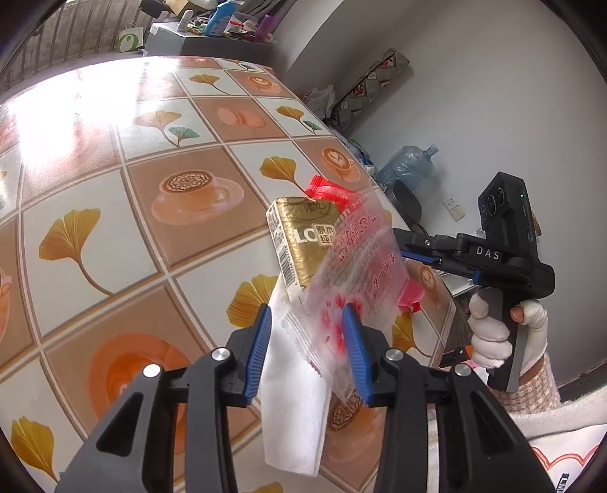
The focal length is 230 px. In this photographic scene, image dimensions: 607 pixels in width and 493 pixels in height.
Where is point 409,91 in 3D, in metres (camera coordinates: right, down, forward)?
(0.684, -1.061, 1.111)

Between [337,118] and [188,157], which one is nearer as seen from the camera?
[188,157]

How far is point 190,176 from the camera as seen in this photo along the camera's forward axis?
0.158 meters

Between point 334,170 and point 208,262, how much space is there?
0.196 metres

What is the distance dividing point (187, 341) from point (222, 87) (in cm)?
30.9

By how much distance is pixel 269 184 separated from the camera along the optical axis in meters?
0.199

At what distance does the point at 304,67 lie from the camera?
3.205 ft

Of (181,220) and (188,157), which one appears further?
(188,157)

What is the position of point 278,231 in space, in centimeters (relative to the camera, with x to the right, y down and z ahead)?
(-1.7, -1.6, 15.5)

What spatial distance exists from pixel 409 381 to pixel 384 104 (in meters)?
1.675

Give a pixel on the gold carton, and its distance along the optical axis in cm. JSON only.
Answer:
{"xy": [304, 243], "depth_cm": 14.3}

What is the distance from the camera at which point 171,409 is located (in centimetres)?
5.8

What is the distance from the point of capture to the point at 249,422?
102 millimetres

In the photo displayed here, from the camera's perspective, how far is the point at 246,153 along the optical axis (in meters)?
0.202

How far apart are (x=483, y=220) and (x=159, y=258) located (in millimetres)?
305

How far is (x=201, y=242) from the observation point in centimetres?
14.1

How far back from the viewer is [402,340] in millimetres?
193

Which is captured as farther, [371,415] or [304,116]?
[304,116]
